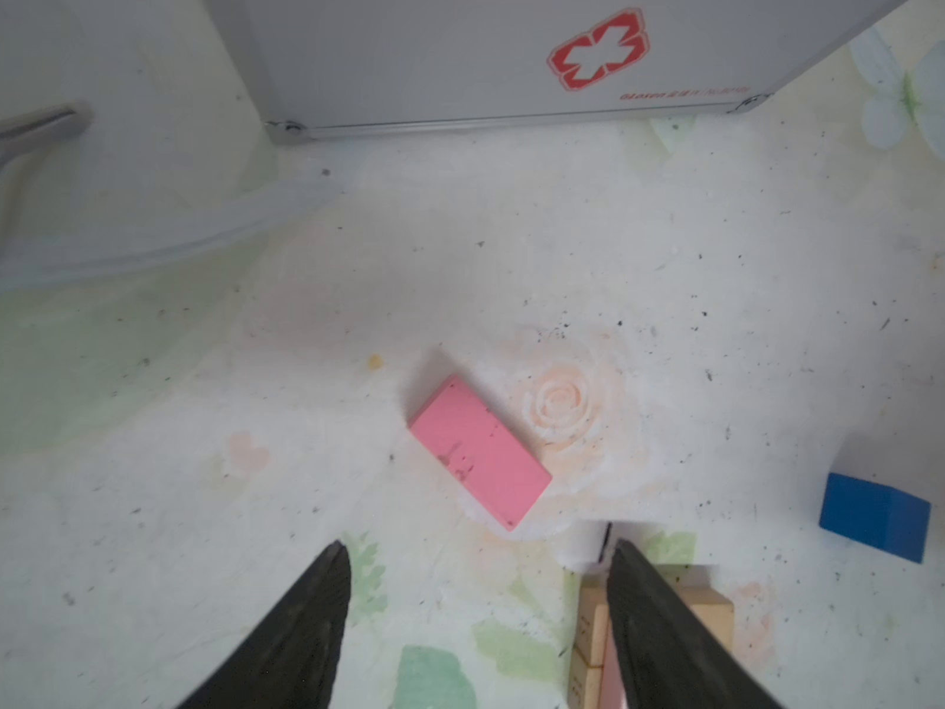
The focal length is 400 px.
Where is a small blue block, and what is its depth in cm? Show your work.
Position in the image: (871, 513)
Edges: (866, 543), (886, 486)
Apparent size = sqrt((886 - 866)^2 + (543 - 486)^2) = 60 px
Actual size: about 2.9 cm
Distance = focal length * actual size / apparent size = 400 * 2.9 / 60 = 19.3 cm
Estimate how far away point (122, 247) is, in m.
0.152
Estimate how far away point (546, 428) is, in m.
0.189
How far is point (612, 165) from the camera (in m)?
0.205
